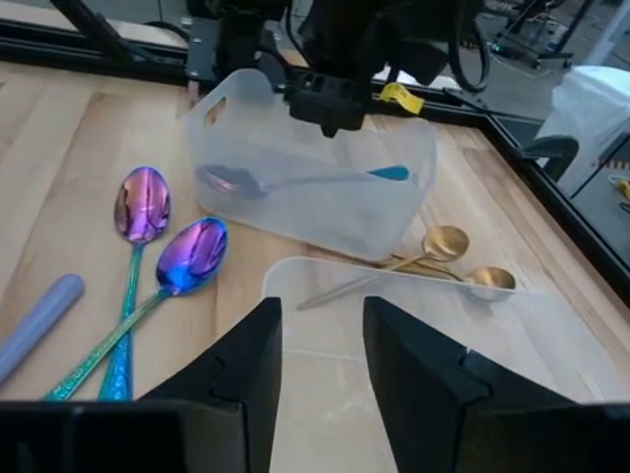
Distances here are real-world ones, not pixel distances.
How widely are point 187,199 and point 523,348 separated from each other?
1.003 ft

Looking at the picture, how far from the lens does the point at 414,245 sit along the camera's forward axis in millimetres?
407

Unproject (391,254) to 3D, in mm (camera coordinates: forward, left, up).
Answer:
(385, -68, -16)

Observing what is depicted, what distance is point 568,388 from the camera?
0.329 meters

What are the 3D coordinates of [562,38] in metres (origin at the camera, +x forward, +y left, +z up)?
(4.231, -2.375, 1.900)

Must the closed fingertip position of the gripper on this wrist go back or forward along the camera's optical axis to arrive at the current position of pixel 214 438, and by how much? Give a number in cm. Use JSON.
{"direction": "back", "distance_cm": 6.9}

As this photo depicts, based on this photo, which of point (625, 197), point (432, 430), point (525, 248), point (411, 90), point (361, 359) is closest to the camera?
point (432, 430)

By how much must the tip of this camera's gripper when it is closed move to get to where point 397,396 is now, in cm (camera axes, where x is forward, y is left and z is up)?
(-2.4, -1.3, -1.2)

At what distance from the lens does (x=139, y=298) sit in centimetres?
28.7

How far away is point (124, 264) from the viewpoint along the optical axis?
30.4 centimetres

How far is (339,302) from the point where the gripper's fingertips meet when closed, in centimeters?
22.6

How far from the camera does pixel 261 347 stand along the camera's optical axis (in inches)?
2.93

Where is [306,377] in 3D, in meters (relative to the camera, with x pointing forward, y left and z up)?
(0.278, 0.006, -0.092)

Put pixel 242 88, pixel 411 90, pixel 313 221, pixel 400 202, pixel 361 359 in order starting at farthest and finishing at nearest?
pixel 411 90, pixel 242 88, pixel 313 221, pixel 400 202, pixel 361 359

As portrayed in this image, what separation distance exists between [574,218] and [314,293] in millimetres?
329

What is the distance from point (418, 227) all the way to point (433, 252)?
4.3 centimetres

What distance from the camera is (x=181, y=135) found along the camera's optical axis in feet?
1.454

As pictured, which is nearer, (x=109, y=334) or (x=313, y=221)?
(x=109, y=334)

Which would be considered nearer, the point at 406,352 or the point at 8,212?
the point at 406,352

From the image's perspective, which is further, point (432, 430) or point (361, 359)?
point (361, 359)

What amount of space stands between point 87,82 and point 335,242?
1.163ft

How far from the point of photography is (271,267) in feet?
1.114

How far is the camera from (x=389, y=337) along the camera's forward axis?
0.292 ft

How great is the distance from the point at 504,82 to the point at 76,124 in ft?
12.425

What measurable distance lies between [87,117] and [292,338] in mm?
319

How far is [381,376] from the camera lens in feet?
0.308

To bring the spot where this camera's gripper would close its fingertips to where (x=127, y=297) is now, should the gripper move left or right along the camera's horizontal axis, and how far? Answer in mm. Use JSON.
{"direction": "left", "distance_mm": 131}
